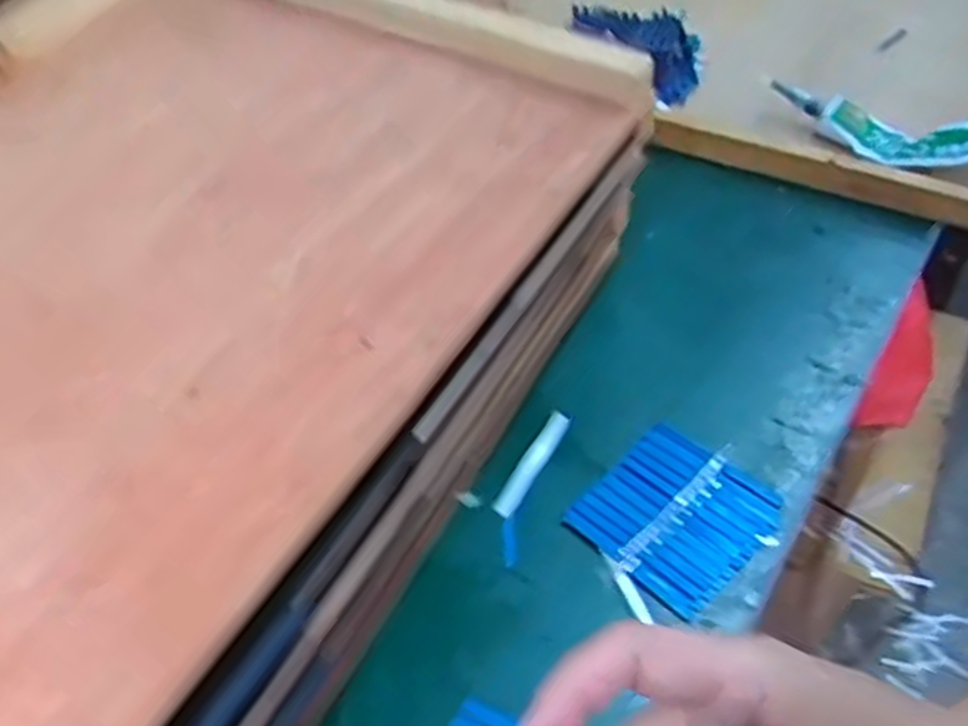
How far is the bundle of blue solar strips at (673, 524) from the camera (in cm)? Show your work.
Opposite edges: (618, 461), (737, 577)
True span ≈ 7.6 cm
Span in pixels = √((737 − 618)² + (577 − 461)²) = 166 px
Focal length ≈ 940 px
Distance from the camera = focal length × true span ÷ span in pixels = 940 × 7.6 ÷ 166 = 43.0 cm
